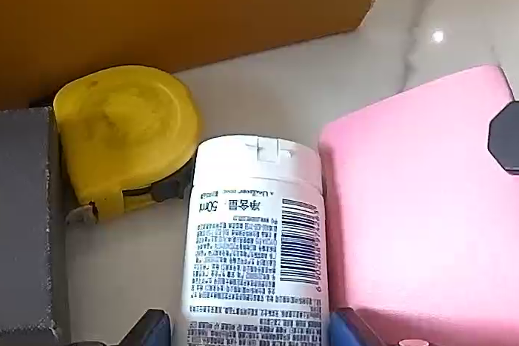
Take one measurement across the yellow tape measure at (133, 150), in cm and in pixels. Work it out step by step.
Actual size: about 4.8 cm
Edges: (109, 67), (149, 205)
Size in pixels = sqrt((149 - 109)^2 + (205 - 67)^2) = 144 px
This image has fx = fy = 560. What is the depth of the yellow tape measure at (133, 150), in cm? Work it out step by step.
Distance = focal length * actual size / size in pixels = 560 * 4.8 / 144 = 18.7 cm
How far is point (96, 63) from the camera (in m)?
0.18
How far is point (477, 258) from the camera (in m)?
0.14
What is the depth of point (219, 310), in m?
0.14
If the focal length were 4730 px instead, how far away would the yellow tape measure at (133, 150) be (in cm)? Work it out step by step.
Distance = focal length * actual size / size in pixels = 4730 * 4.8 / 144 = 157.7 cm
